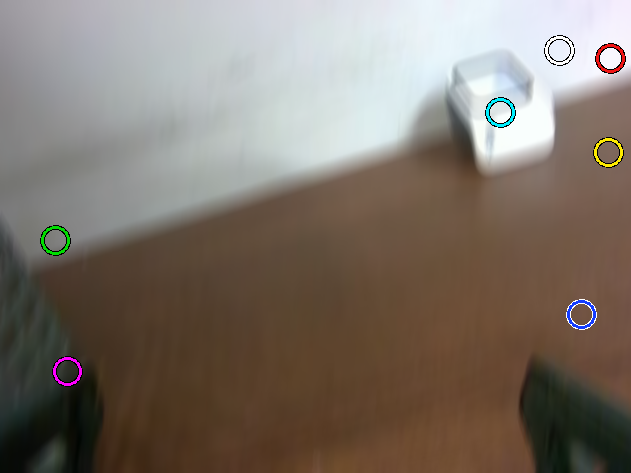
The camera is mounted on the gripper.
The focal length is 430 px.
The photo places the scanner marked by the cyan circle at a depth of 47.2 cm.
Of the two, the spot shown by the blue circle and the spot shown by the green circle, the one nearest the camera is the spot shown by the blue circle.
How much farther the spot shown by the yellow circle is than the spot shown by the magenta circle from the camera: 9.5 cm.
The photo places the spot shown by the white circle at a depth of 57.4 cm.
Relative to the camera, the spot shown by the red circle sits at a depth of 58.5 cm.
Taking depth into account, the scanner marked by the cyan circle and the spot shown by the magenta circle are 49.9 cm apart.
